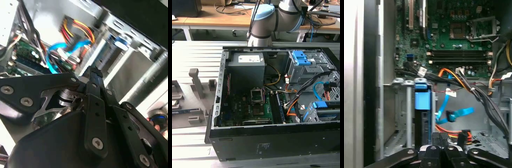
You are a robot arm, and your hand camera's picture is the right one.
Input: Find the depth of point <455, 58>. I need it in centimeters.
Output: Roughly 34.2 cm
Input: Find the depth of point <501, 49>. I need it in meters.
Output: Roughly 0.338 m
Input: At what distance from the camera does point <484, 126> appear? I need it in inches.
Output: Roughly 14.3 in
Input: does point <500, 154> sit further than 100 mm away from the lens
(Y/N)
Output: Y
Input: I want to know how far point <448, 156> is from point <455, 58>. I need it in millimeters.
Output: Roughly 271 mm
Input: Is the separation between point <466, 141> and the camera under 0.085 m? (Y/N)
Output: N
